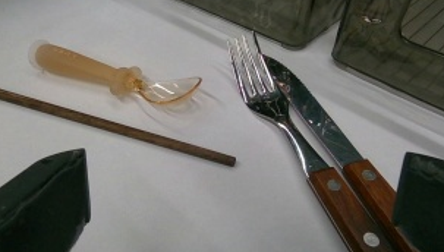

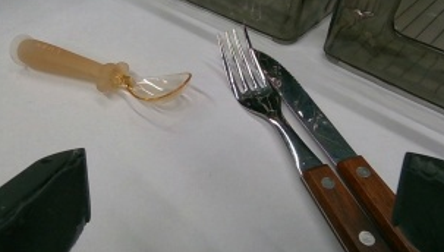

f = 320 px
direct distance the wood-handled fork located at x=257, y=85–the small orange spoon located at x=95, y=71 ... 9.8 cm
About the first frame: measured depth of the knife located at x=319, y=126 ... 17.3 cm
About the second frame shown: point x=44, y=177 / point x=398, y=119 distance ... 17.4 cm
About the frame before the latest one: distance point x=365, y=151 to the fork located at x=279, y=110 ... 5.0 cm
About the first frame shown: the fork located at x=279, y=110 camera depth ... 18.4 cm
